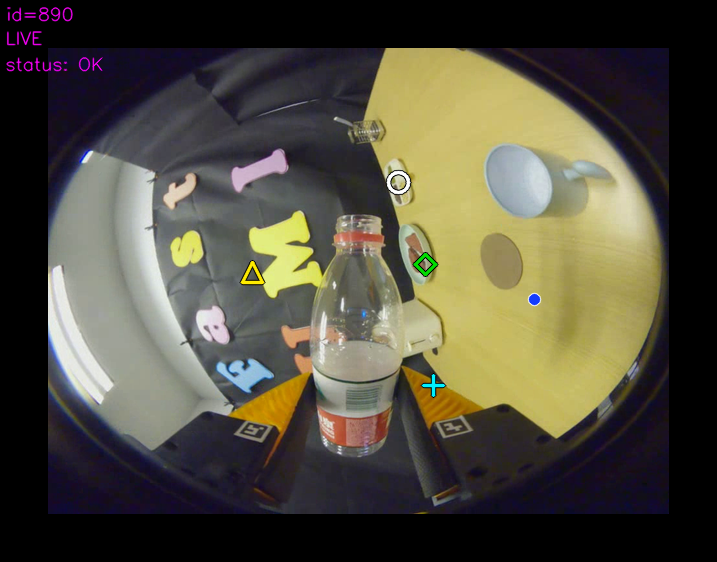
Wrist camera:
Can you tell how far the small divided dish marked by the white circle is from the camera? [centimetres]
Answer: 57.8
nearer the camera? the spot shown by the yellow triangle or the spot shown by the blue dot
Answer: spot shown by the blue dot
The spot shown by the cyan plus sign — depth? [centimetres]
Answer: 10.5
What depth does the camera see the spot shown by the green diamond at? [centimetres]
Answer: 56.9
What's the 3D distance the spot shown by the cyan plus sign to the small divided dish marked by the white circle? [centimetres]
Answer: 63.5
